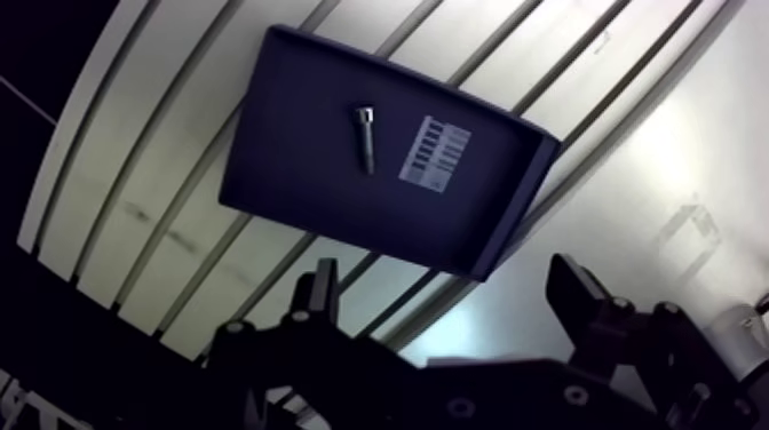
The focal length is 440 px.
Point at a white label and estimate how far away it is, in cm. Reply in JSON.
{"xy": [442, 140], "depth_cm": 30.2}
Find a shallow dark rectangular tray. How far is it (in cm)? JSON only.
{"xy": [298, 182], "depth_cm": 31.2}
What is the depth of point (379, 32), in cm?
27.1
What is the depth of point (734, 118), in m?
0.293
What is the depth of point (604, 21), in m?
0.273
